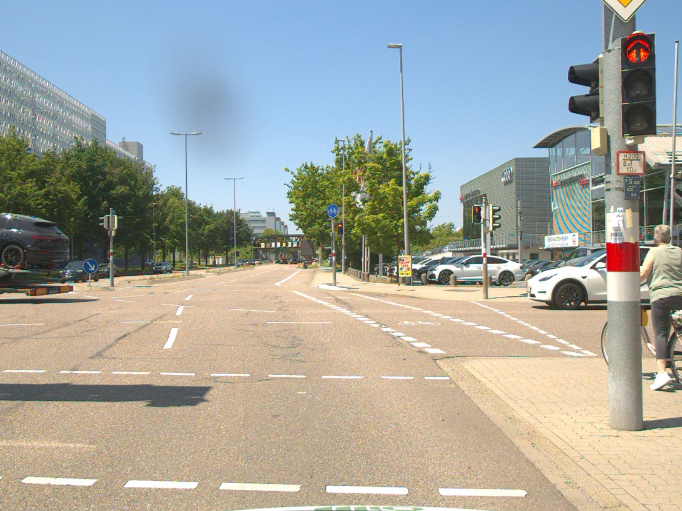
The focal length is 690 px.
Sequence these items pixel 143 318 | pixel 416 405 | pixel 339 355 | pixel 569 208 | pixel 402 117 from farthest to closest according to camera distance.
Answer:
pixel 569 208, pixel 402 117, pixel 143 318, pixel 339 355, pixel 416 405

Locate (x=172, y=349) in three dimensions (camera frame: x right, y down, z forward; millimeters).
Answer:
(-2606, 1389, 10604)

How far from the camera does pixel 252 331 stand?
1322 cm

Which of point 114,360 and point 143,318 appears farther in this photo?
point 143,318

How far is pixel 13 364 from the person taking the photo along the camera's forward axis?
9044mm

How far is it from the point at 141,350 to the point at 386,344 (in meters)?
3.93

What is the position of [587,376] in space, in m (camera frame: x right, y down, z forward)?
(2.96, 1.39, 8.32)

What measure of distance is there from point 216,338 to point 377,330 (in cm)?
316

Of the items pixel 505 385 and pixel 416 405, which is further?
pixel 505 385

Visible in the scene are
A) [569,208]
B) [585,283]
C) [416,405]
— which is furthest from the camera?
[569,208]

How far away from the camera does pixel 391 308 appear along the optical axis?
18273 millimetres

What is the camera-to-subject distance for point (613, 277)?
5900 mm

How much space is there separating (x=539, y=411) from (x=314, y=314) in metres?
10.6

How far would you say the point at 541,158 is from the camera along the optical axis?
75.9m

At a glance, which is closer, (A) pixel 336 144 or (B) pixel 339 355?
(B) pixel 339 355

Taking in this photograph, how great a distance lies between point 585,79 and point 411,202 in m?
27.3

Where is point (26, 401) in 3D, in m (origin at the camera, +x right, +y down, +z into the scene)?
(-3.12, 1.38, 6.80)

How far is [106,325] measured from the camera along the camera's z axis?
46.4 feet

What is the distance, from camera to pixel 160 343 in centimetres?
1142

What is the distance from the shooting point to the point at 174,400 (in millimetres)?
6980

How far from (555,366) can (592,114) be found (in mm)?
3879

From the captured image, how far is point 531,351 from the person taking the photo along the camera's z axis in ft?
34.8

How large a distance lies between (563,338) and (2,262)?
18.1 meters
